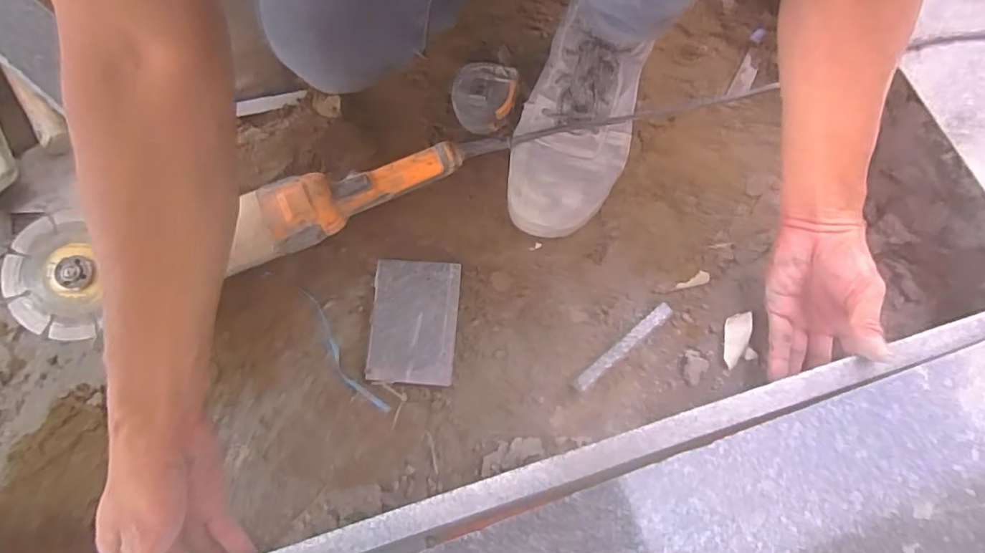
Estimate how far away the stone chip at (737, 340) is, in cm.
51.9
